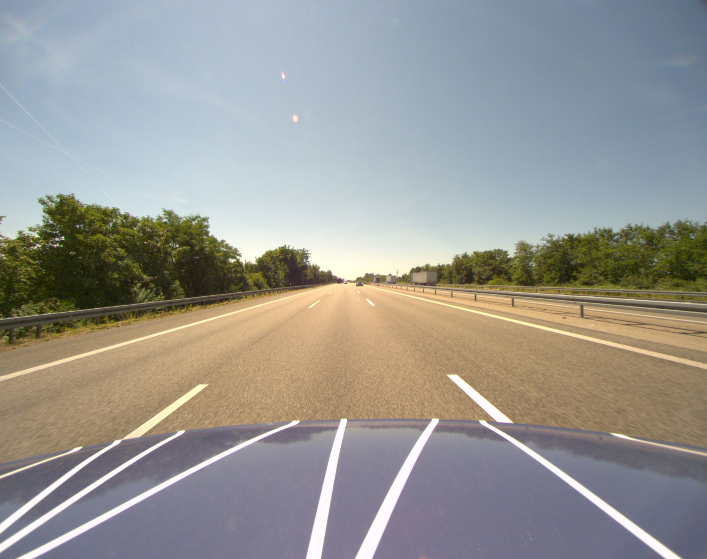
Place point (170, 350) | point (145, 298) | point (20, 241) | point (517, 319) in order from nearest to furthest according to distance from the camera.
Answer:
point (170, 350) < point (517, 319) < point (20, 241) < point (145, 298)

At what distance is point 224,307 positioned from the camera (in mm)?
18491

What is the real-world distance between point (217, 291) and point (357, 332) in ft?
83.8

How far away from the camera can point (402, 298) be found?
73.4 feet

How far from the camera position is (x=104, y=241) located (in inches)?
552

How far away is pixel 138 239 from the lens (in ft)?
64.4

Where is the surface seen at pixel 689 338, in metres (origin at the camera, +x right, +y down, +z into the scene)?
(8.38, 1.50, 7.09)

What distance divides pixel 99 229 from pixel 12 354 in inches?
430

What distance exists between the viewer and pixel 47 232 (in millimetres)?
13821

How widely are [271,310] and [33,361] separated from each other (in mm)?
10135

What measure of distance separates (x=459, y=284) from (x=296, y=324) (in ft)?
197

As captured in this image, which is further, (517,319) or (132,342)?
(517,319)

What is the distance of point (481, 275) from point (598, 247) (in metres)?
25.6

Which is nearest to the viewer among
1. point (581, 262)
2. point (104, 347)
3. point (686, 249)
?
point (104, 347)

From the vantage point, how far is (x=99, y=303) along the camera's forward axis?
13.5 metres

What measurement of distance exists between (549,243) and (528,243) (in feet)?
21.3

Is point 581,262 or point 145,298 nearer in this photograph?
point 145,298

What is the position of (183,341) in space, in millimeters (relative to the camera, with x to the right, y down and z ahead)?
(-5128, 1858, 7896)

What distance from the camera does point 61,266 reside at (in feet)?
43.6

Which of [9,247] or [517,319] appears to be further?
[9,247]

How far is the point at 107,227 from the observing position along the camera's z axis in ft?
51.4

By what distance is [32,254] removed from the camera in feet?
41.1

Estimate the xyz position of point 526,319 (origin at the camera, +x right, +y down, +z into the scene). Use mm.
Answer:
(6460, 1518, 10435)
